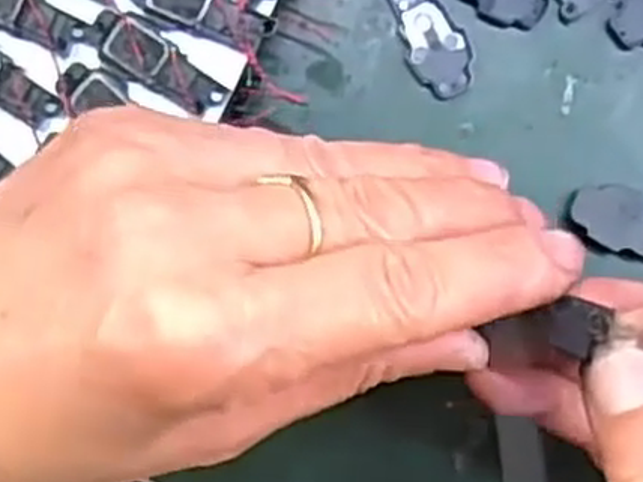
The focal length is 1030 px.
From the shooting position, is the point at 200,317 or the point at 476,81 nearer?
the point at 200,317

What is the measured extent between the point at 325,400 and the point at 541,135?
117mm

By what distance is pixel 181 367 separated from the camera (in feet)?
0.560

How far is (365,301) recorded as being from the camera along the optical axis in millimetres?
186

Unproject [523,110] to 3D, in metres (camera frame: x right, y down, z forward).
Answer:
(0.055, -0.036, 0.292)

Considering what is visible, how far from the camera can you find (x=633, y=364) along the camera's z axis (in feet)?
0.703

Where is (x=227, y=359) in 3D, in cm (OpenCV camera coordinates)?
(-1.6, 2.0, 17.4)

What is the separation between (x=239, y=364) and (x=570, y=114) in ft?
0.505

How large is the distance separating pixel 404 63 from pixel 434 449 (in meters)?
0.106

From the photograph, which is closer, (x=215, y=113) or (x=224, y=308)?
(x=224, y=308)

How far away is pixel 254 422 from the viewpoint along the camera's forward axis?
0.690 ft

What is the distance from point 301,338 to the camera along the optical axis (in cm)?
18.0

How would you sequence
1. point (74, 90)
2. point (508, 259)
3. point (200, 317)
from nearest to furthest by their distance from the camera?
1. point (200, 317)
2. point (508, 259)
3. point (74, 90)

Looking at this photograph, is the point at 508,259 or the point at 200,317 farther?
the point at 508,259

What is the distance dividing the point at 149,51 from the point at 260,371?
0.401ft

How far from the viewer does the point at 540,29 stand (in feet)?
0.957

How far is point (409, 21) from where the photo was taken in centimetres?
29.1

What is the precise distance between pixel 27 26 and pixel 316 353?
141 millimetres

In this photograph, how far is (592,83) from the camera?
0.293 meters

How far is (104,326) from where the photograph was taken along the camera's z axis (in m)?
0.173

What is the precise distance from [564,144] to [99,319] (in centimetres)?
16.3

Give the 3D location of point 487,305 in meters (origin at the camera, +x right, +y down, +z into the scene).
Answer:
(0.031, 0.012, 0.202)

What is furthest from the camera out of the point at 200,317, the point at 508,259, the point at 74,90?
the point at 74,90
